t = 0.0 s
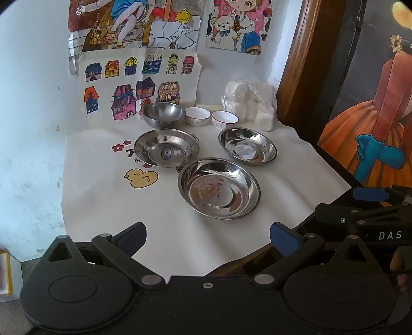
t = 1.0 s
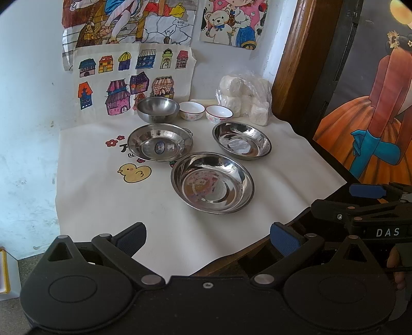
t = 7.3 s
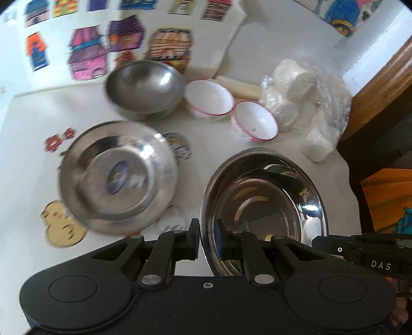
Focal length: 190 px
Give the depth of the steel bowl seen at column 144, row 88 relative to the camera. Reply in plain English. The estimated depth of the steel bowl seen at column 144, row 88 from the camera is 275 mm.
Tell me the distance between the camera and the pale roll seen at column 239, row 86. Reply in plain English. The pale roll seen at column 239, row 86 lies at roughly 360 mm from the camera.
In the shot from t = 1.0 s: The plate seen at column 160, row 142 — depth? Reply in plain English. The camera is separated from the plate seen at column 160, row 142 by 475 mm.
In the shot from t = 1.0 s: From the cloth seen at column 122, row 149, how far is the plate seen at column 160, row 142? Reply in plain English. Measured in 3D, the distance from the cloth seen at column 122, row 149 to the plate seen at column 160, row 142 is 100 mm.
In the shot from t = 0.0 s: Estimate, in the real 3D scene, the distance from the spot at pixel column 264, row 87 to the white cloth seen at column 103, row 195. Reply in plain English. The vector from the spot at pixel column 264, row 87 to the white cloth seen at column 103, row 195 has a length of 608 mm.
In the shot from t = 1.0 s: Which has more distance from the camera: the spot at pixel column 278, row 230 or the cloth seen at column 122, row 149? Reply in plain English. From the camera's viewpoint, the farther of the cloth seen at column 122, row 149 and the spot at pixel column 278, row 230 is the cloth seen at column 122, row 149.
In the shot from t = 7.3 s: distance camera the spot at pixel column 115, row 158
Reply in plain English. The z-distance from the camera to the spot at pixel column 115, row 158 is 247 mm.
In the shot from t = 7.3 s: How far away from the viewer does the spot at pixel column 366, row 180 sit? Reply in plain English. The depth of the spot at pixel column 366, row 180 is 531 mm.
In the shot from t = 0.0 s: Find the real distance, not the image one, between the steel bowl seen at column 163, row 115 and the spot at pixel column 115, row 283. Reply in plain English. The Euclidean distance from the steel bowl seen at column 163, row 115 to the spot at pixel column 115, row 283 measures 550 mm.
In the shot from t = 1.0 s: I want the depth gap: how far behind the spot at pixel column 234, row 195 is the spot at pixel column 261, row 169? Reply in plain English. With the spot at pixel column 234, row 195 set to zero depth, the spot at pixel column 261, row 169 sits at 77 mm.
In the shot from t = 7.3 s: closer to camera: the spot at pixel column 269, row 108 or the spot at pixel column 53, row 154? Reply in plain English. Of the spot at pixel column 269, row 108 and the spot at pixel column 53, row 154, the one in front from the camera's view is the spot at pixel column 53, row 154.
